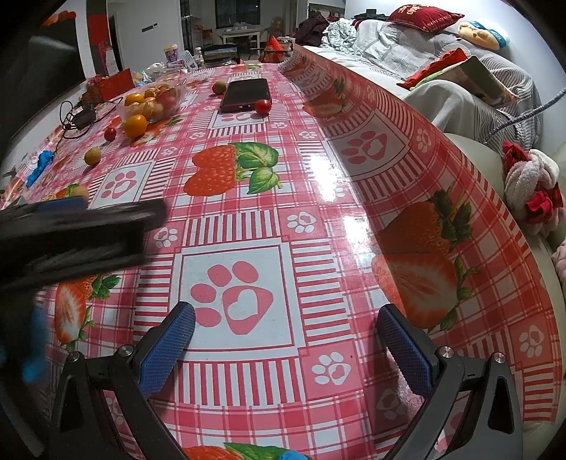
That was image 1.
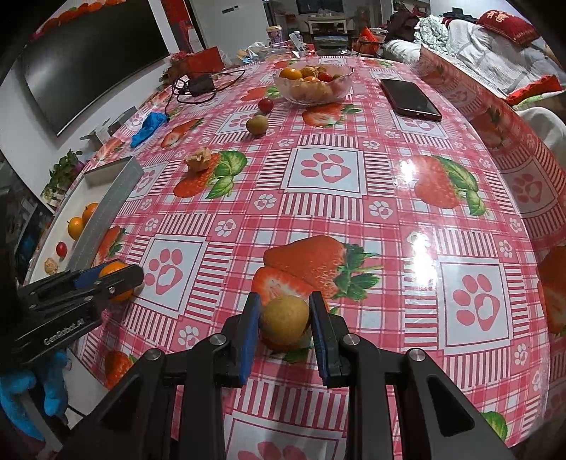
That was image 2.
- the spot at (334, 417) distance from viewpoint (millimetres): 91
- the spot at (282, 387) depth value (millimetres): 106
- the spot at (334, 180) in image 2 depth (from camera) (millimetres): 183
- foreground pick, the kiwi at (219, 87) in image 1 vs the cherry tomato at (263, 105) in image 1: cherry tomato
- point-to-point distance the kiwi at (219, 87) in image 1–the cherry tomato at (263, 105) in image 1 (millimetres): 144
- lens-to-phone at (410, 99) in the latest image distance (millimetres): 244
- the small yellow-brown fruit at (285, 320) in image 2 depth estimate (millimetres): 97
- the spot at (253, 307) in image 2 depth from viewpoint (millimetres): 99
